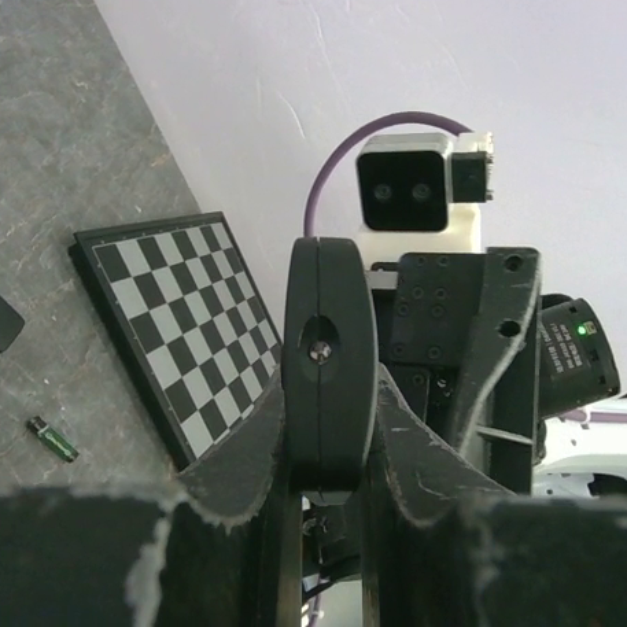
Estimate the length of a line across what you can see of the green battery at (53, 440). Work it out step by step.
Physical span ≈ 4.2 cm
Opposite edges: (30, 419), (74, 458)
Apparent span = √((74 − 30)² + (458 − 419)²) = 59 px
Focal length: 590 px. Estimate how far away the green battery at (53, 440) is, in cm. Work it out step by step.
Distance from the camera = focal length × physical span ÷ apparent span = 590 × 4.2 ÷ 59 = 42.0 cm
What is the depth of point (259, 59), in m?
0.770
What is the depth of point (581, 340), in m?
0.303
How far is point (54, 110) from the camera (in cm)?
58.3
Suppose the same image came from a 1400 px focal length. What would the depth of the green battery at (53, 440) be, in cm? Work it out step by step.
Distance from the camera = focal length × physical span ÷ apparent span = 1400 × 4.2 ÷ 59 = 99.7 cm
